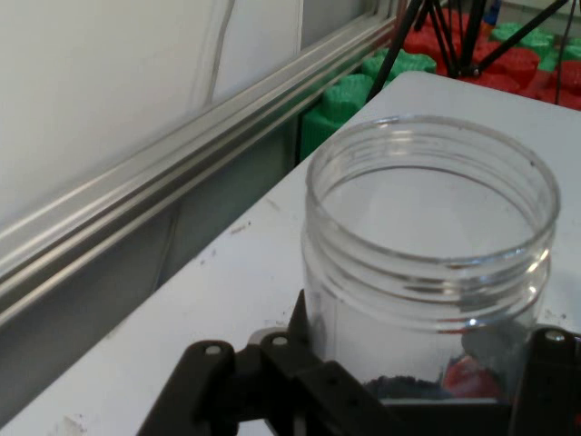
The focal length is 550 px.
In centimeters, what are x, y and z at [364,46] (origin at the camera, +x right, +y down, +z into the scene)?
(13.9, -32.3, 103.6)

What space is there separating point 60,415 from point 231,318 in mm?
137

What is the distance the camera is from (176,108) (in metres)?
0.739

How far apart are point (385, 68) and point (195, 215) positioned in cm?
37.4

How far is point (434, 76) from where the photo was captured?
84.6cm

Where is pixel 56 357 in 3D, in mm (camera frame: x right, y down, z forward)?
(-290, 173, 688)

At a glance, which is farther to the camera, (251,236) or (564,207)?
(564,207)

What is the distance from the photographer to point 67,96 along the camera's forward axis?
576 millimetres

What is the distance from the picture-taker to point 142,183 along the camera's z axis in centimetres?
60.0

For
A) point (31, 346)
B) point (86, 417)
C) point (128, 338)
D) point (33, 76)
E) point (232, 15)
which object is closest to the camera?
point (86, 417)

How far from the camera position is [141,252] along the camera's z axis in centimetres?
77.1

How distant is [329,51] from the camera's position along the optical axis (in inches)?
37.40

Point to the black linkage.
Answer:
(272, 386)

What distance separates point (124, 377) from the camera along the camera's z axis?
0.390m

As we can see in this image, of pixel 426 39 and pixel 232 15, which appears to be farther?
pixel 426 39

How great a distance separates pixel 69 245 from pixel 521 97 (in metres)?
0.638

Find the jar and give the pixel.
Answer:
(431, 263)

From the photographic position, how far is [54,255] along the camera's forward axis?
1.703 ft

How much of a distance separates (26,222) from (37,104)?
0.383ft
